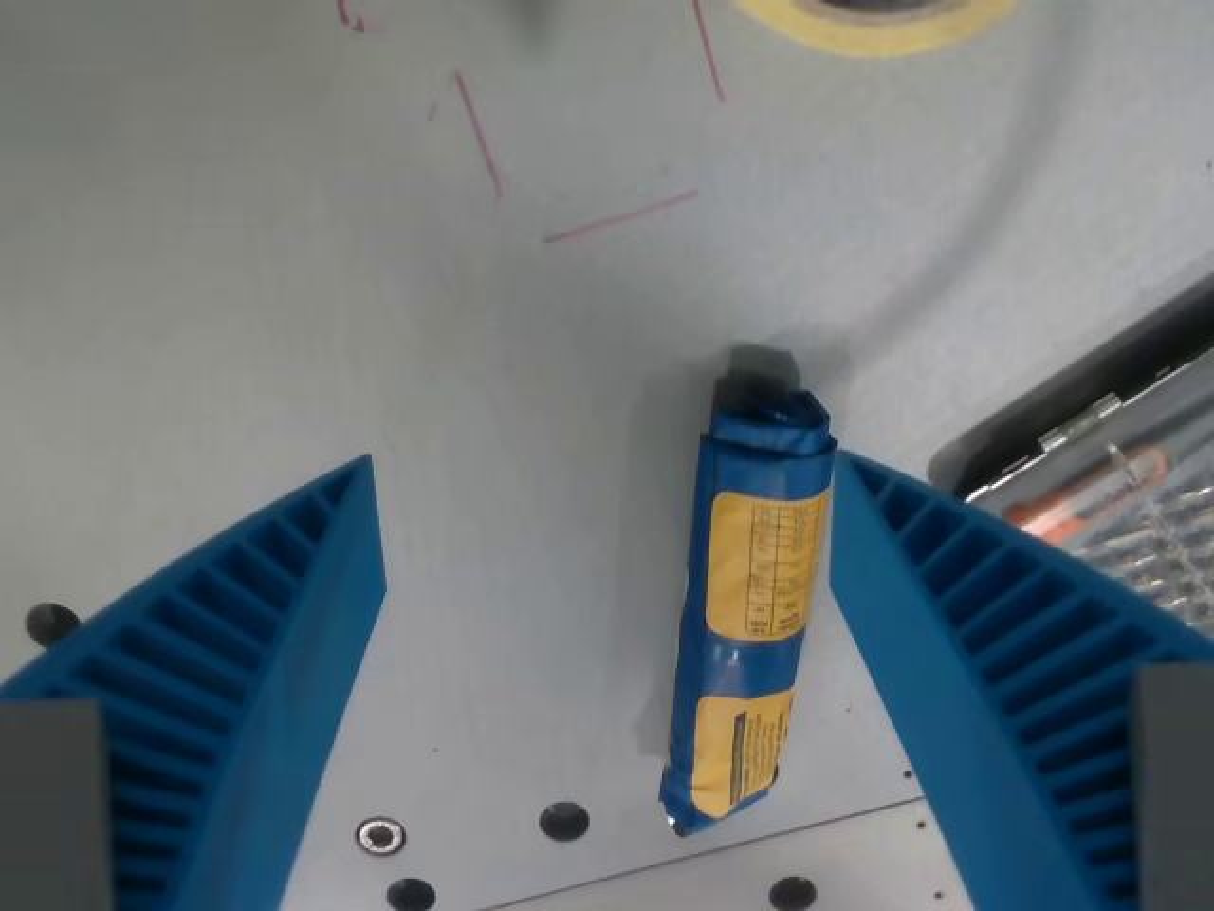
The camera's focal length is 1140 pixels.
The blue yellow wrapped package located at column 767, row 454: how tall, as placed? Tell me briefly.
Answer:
I'd say 0.030 m.
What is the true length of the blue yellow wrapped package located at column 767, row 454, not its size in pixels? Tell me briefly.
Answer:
It's 0.144 m long.
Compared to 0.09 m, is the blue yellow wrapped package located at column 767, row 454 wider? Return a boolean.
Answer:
false
